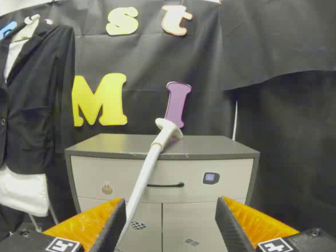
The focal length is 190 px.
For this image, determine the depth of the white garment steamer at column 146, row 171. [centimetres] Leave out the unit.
39

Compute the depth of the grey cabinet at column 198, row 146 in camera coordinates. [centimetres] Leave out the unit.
54

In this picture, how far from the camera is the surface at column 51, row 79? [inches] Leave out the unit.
20

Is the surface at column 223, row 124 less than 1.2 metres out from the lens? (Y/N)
Y

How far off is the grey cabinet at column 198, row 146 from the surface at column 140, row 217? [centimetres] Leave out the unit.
30

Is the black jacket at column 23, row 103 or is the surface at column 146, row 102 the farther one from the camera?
surface at column 146, row 102

